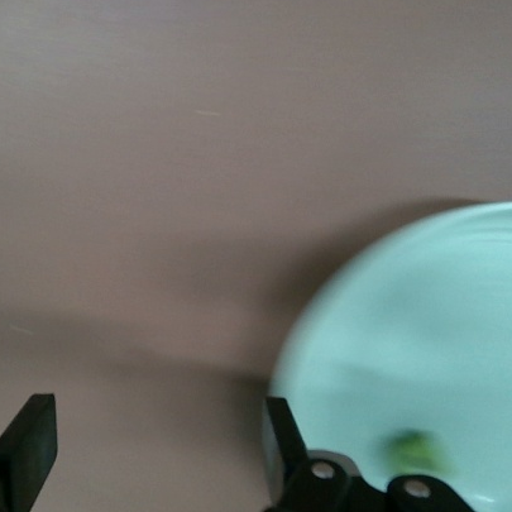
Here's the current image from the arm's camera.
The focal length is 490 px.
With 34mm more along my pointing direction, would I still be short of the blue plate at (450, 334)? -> yes
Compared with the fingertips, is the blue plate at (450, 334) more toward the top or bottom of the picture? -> top
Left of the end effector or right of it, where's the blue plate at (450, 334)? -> right
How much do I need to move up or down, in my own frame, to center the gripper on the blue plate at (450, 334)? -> up by 9mm
